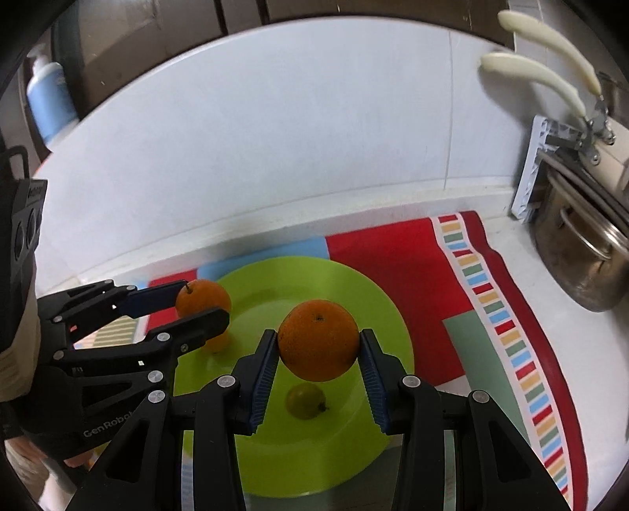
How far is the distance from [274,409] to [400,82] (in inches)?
11.64

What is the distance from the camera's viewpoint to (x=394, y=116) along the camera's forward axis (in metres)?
0.187

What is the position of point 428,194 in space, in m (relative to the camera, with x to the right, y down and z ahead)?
(0.126, -0.086, 0.246)

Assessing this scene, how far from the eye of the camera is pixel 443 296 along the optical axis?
0.206 metres

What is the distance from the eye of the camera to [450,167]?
0.231 meters

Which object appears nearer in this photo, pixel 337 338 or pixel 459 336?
pixel 337 338

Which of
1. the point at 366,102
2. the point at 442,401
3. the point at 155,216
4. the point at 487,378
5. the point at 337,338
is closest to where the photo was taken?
the point at 442,401

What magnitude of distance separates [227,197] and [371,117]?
160mm

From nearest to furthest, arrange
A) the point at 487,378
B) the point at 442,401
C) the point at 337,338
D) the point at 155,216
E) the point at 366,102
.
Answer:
the point at 442,401 < the point at 337,338 < the point at 487,378 < the point at 366,102 < the point at 155,216

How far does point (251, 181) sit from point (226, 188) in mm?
26

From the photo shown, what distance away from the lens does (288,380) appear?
0.175 m

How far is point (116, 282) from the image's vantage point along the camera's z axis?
0.846ft

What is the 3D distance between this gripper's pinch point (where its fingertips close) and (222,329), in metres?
0.059

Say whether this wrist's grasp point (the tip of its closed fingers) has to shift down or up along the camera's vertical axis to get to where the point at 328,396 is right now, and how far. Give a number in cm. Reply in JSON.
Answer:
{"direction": "down", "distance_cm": 5.6}

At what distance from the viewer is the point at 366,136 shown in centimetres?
20.1

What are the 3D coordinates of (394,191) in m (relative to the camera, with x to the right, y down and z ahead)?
(0.084, -0.086, 0.246)

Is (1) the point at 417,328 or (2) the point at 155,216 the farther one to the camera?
(2) the point at 155,216

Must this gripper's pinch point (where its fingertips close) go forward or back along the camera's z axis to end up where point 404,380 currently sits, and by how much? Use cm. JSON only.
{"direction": "back", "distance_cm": 5.9}

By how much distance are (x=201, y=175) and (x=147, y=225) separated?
97 mm

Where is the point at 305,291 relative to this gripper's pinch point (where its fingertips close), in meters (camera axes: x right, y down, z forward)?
(-0.013, -0.017, 0.095)

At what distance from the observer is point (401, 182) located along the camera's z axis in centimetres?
24.3

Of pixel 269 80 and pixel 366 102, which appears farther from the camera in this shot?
pixel 366 102

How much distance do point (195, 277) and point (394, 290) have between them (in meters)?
0.216

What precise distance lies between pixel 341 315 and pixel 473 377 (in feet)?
0.458

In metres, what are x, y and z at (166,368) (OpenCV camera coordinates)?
(-0.066, 0.043, 0.084)

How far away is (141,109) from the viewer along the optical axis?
0.138 m

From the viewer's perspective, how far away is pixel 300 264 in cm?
23.8
